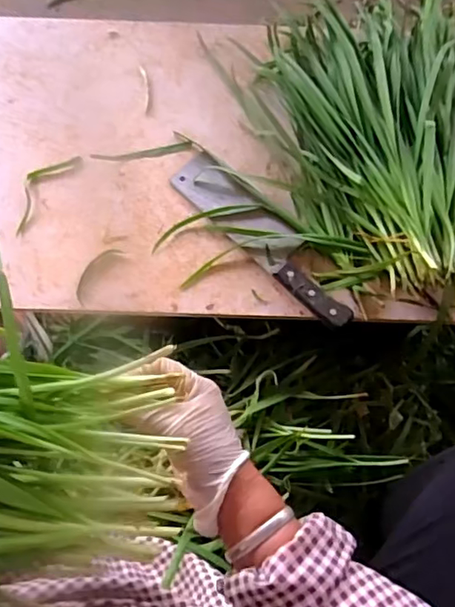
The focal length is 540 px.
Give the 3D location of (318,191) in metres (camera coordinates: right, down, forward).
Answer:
(0.109, -0.134, 0.654)

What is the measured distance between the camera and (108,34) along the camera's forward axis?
0.75 metres

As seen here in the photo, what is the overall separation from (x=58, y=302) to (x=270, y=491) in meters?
0.34

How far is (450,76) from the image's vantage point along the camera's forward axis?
707 millimetres

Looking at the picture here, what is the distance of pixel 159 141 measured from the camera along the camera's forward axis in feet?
2.26

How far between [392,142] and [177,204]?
0.26 metres

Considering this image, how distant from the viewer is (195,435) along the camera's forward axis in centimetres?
40.8

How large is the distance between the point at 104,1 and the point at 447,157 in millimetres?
900

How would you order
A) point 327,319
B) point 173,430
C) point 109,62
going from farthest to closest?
1. point 109,62
2. point 327,319
3. point 173,430

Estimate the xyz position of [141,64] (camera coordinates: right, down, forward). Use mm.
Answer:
(-113, -315, 730)

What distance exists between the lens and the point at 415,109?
2.134ft

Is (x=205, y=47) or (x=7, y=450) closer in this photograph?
(x=7, y=450)

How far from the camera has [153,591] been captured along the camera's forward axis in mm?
464

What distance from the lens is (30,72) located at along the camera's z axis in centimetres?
73.1

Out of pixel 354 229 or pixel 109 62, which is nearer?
pixel 354 229

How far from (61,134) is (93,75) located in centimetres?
9.5

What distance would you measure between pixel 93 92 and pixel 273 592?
62.6cm

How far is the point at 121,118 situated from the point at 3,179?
0.16 meters

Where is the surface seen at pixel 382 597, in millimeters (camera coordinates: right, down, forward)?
(108, 205, 370)

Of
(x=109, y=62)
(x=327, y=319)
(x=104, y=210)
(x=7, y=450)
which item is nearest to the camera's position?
(x=7, y=450)

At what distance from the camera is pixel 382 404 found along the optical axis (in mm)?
707

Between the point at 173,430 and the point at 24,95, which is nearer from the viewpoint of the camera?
the point at 173,430

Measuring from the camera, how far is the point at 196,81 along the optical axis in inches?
28.36
